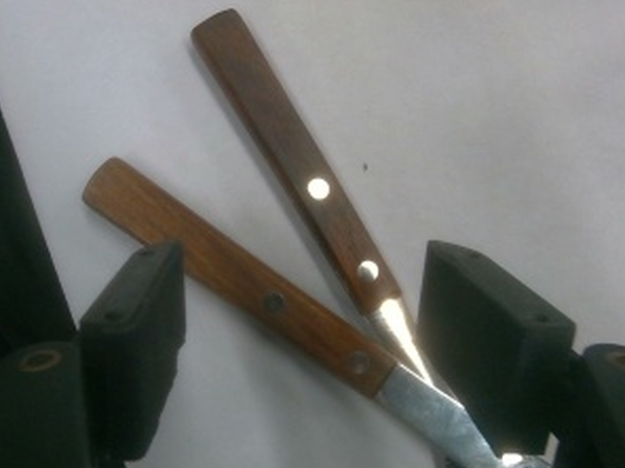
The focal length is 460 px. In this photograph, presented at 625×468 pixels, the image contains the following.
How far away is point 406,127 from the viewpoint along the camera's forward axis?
14.9cm

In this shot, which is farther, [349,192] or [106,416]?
[349,192]

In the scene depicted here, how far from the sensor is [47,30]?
134mm

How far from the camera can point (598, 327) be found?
14.9 centimetres

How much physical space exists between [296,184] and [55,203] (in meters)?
0.071

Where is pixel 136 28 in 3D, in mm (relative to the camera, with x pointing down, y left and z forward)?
(-65, 55, 139)

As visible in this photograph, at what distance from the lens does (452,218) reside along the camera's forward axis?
147 millimetres

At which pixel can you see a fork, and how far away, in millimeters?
(290,146), 133 millimeters

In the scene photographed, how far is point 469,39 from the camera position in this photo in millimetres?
156

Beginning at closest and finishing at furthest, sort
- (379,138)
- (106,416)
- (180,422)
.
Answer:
(106,416), (180,422), (379,138)

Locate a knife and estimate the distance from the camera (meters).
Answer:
(258, 294), 0.125 meters

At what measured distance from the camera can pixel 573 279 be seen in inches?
5.92

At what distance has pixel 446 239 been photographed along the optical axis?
146 millimetres

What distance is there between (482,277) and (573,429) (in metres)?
0.026

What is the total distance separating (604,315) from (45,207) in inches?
6.78

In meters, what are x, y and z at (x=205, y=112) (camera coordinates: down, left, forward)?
(-0.037, 0.033, 0.139)

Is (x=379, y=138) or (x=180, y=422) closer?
(x=180, y=422)

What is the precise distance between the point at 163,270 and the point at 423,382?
8.3 centimetres

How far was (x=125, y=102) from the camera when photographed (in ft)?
0.444
